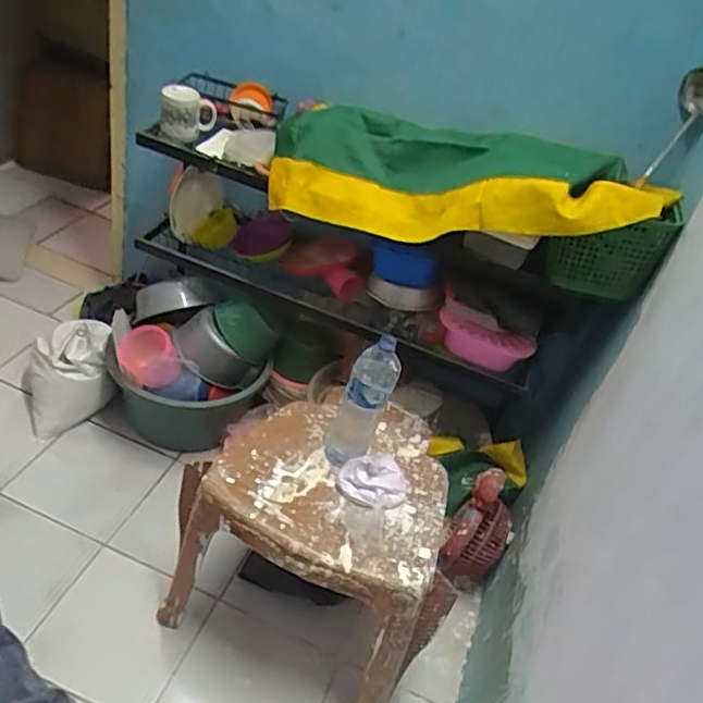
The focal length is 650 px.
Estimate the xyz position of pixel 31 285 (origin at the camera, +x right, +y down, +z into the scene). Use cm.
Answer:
(-110.7, -22.7, 223.7)

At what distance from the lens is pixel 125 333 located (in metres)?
1.686

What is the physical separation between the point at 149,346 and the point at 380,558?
84.1 cm

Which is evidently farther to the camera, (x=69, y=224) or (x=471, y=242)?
(x=69, y=224)

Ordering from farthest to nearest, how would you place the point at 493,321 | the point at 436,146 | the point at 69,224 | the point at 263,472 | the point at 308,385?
the point at 69,224
the point at 308,385
the point at 493,321
the point at 436,146
the point at 263,472

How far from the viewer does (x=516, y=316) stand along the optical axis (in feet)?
5.149

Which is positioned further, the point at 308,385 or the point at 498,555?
the point at 308,385

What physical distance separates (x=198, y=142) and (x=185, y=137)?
31 millimetres

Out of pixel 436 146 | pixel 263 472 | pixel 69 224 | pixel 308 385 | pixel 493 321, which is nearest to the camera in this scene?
pixel 263 472

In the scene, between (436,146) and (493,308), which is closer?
(436,146)

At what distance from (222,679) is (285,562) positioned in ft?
1.463

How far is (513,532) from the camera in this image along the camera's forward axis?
5.398 ft

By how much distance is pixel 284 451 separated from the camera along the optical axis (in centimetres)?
135.4

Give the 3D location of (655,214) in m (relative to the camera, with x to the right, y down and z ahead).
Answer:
(0.596, -0.267, 1.268)

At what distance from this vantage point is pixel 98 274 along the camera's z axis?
2307mm

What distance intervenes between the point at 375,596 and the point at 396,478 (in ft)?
0.916

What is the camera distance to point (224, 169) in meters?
1.458

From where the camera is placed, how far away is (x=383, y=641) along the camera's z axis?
1185 millimetres

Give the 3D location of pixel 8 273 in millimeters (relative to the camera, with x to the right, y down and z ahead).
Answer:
(-1196, -271, 2256)

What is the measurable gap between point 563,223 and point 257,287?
2.650 feet

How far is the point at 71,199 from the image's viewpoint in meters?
2.557

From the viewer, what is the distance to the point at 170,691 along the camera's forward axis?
4.375ft

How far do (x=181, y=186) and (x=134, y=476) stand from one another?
2.642ft
